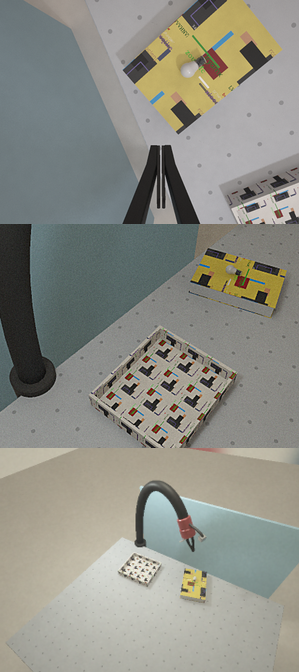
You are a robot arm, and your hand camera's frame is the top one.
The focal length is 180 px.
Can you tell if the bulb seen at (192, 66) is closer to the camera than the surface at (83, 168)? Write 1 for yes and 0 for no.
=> 1
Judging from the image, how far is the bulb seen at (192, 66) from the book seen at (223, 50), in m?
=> Approx. 0.059 meters.
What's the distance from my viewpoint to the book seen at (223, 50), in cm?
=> Approx. 26.5 centimeters.
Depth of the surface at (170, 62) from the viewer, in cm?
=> Approx. 27.8 centimeters.
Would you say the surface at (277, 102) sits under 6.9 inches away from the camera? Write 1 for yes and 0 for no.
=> 0
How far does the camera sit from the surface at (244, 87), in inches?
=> Approx. 11.8 inches.
